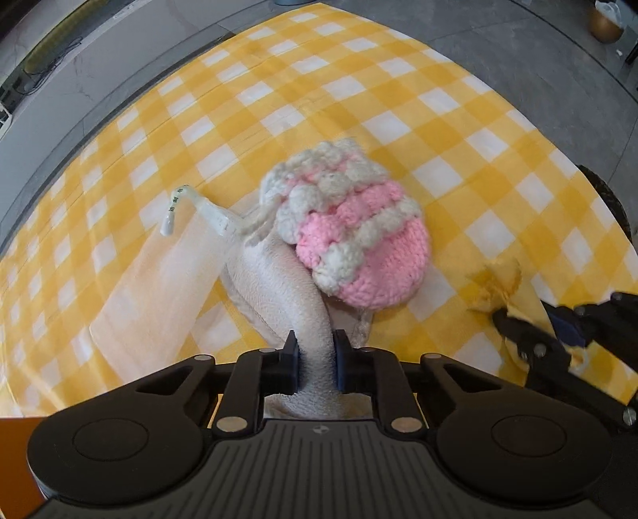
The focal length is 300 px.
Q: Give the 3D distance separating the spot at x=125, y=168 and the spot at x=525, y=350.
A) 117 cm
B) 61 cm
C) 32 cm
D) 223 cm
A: C)
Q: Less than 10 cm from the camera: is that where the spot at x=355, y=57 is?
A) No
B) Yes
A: A)
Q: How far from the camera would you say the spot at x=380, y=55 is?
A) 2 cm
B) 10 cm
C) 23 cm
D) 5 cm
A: C)
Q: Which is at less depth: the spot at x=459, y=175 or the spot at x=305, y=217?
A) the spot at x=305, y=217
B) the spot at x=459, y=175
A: A)
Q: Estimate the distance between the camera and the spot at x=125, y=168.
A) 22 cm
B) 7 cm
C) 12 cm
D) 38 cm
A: A)
